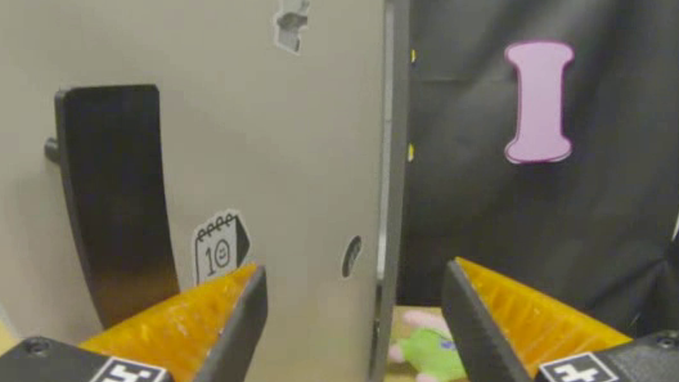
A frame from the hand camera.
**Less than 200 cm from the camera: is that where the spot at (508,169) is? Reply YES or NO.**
YES

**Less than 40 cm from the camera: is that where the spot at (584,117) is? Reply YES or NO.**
NO

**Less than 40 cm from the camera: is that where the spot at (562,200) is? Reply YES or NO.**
NO

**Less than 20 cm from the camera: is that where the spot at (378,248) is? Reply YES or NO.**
NO

